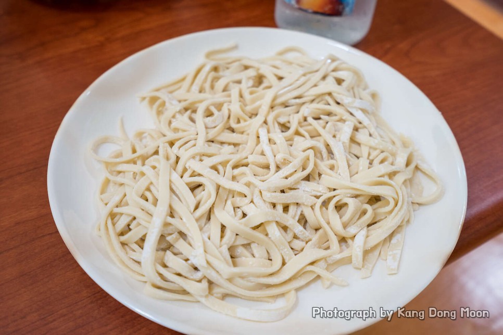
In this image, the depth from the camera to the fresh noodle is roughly 36 cm.
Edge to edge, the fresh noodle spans 19 cm.
